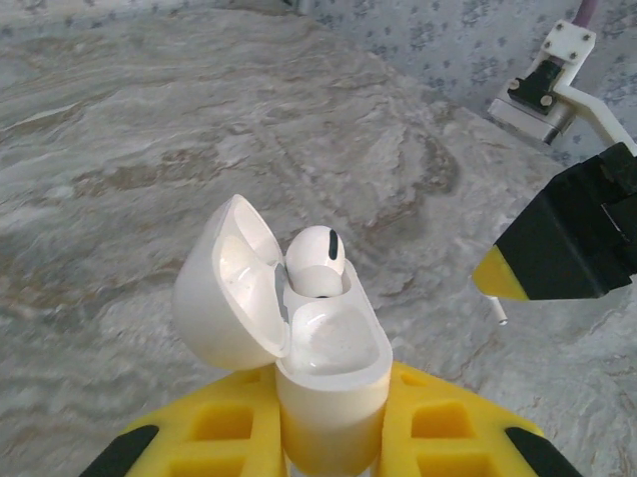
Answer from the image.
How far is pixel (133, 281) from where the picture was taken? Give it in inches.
10.0 inches.

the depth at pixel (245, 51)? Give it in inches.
19.5 inches.

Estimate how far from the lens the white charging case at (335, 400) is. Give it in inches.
2.4 inches.

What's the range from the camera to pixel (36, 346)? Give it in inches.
8.4 inches.

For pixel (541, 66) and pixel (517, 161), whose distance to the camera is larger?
Pixel (517, 161).

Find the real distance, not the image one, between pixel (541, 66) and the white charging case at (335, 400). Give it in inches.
8.3 inches.

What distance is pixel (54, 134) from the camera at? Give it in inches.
12.5 inches.

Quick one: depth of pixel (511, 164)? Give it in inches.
19.7 inches.

